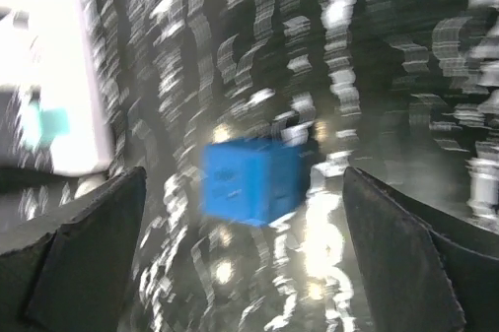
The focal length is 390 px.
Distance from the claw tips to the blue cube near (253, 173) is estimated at 14.5 cm.
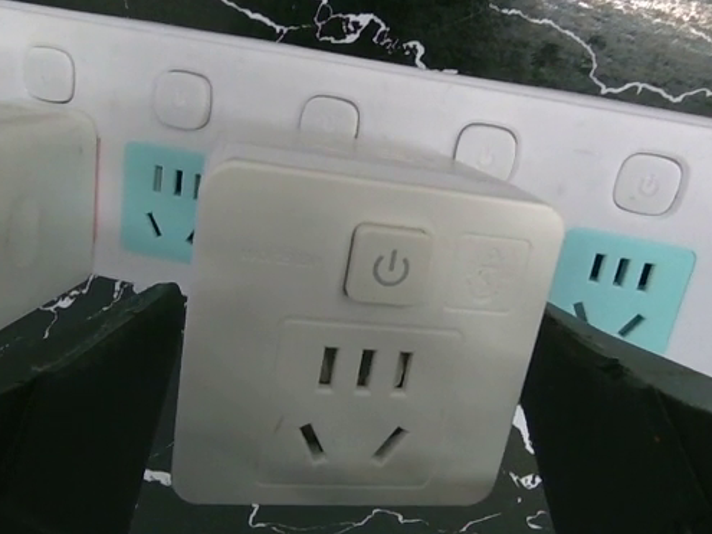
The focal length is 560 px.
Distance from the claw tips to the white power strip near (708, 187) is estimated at 9.8 cm.
